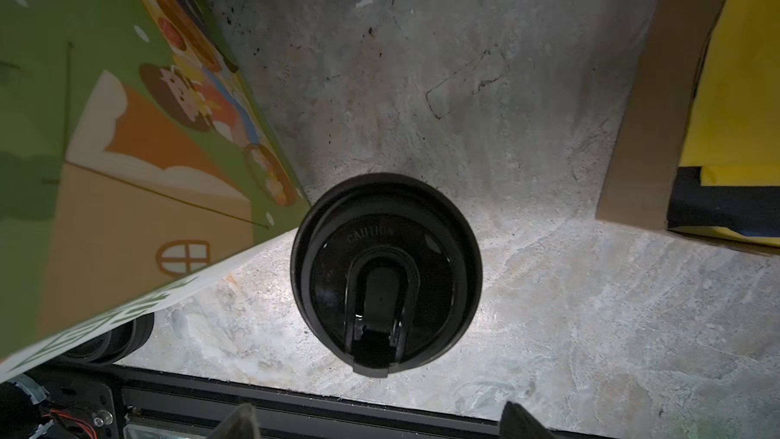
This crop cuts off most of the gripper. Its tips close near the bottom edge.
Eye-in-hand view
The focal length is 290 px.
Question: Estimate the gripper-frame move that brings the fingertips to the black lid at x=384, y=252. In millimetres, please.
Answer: 4 mm right, 36 mm up, 42 mm forward.

